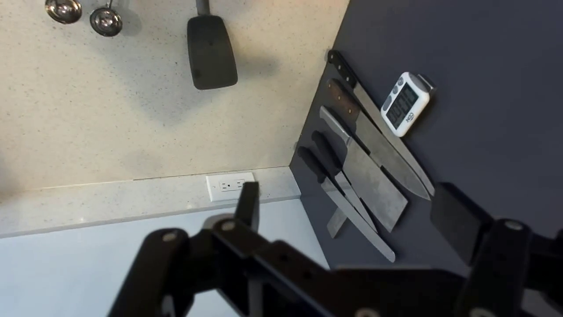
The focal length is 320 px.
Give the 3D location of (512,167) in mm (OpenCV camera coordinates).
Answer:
(250, 9, 354)

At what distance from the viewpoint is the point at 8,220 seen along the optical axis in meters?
0.623

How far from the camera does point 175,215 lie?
72.9 centimetres

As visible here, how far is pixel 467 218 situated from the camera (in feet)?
0.425

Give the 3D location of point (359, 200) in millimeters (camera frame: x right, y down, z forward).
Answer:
(140, 76, 603)

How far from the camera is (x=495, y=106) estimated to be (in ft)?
1.194

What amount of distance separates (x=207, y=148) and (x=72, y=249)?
1.088 feet

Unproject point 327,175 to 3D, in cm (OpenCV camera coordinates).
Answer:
(9.4, 3.5, 69.4)

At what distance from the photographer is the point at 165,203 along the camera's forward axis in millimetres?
731

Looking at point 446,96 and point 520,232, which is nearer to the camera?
point 520,232

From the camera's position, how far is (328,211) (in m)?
0.716

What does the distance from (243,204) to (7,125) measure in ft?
2.067

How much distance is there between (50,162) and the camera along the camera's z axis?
63.9 cm

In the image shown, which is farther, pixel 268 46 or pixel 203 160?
pixel 203 160

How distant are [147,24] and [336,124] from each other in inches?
14.66

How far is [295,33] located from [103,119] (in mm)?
397

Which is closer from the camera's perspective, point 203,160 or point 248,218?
point 248,218

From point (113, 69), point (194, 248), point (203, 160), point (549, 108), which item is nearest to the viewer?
point (194, 248)

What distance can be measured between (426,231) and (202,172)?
1.762ft

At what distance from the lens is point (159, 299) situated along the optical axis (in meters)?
0.081

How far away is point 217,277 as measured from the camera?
11.6cm

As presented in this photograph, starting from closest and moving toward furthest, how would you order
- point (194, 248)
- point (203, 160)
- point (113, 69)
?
1. point (194, 248)
2. point (113, 69)
3. point (203, 160)

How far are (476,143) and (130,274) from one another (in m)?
0.409
